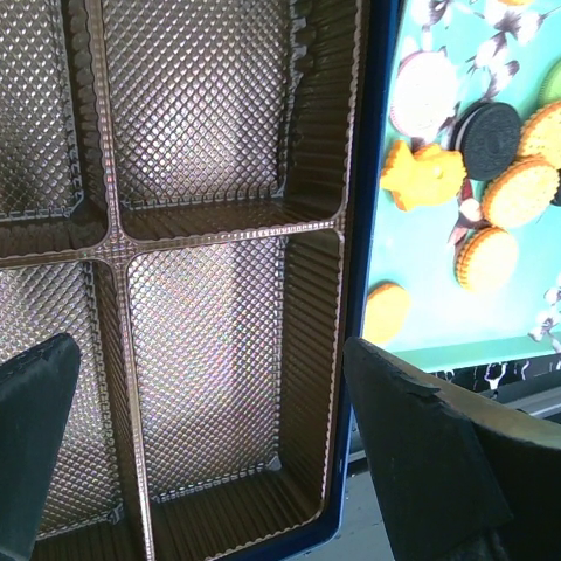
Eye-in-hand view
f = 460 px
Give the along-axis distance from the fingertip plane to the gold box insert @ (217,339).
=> 57 mm
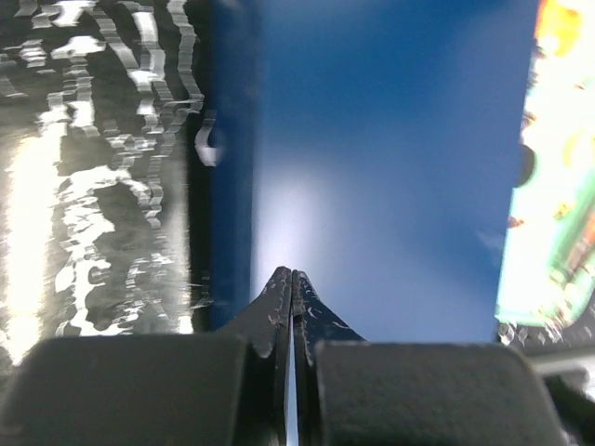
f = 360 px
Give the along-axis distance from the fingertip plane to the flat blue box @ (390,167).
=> 82 mm
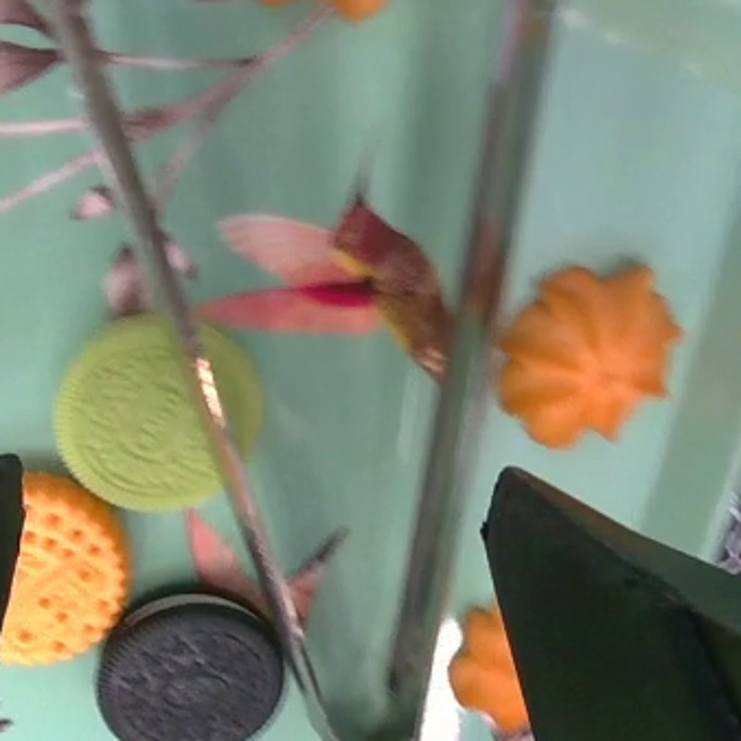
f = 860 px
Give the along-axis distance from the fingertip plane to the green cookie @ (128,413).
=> 31 mm
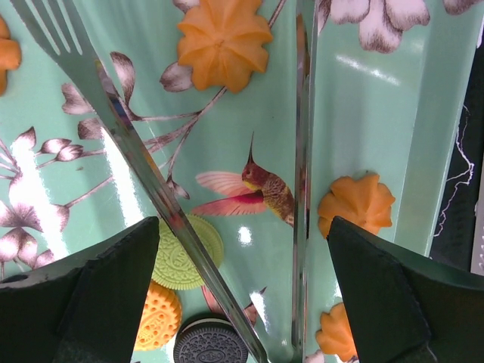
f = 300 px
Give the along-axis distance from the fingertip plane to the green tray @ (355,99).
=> 45 mm
